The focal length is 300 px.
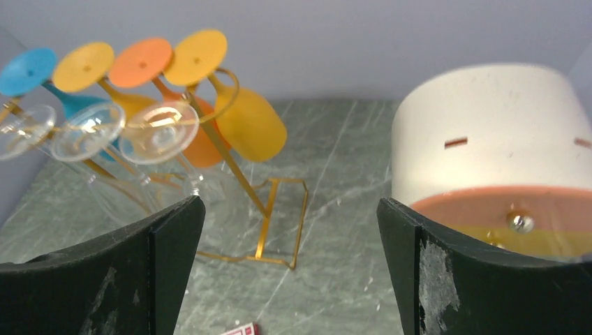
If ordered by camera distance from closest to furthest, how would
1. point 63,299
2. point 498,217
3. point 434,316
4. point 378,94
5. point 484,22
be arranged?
point 63,299 → point 434,316 → point 498,217 → point 484,22 → point 378,94

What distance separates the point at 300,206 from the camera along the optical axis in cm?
57.3

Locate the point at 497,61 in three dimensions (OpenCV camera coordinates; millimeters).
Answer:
(349, -187, 534)

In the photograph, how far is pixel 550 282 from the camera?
1.84 inches

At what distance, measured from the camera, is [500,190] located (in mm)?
272

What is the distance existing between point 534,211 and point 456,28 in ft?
1.148

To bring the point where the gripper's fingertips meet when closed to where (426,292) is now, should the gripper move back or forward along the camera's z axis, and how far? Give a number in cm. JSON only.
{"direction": "back", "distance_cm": 5.7}

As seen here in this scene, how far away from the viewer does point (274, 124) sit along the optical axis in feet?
1.581

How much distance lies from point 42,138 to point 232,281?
349 millimetres

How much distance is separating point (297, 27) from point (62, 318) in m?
0.577

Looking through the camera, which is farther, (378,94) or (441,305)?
(378,94)

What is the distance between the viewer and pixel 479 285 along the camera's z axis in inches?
2.54

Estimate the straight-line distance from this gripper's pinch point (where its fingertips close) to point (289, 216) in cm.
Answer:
42.5

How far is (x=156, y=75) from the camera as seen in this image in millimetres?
315

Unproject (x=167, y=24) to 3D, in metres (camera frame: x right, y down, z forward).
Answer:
(-0.271, -0.285, 0.606)

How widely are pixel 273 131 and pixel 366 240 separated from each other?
24.3 cm

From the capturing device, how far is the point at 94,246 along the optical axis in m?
0.085

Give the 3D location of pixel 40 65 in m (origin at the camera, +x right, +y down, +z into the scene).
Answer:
(-0.319, -0.122, 0.366)

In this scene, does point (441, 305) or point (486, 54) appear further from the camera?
point (486, 54)

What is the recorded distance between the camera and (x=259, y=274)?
0.521 meters

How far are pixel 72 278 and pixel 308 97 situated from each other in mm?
669

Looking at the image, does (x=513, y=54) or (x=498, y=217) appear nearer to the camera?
(x=498, y=217)

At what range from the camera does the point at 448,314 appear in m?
0.078

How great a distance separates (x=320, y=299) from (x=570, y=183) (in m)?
0.360

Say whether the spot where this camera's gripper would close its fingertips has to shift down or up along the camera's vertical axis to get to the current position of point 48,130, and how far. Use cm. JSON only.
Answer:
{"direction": "up", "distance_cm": 5.4}

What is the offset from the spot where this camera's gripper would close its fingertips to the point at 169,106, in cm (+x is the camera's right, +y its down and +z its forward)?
(-12.1, -7.6, 14.1)

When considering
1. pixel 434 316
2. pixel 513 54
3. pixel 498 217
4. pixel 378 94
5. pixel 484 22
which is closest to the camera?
pixel 434 316
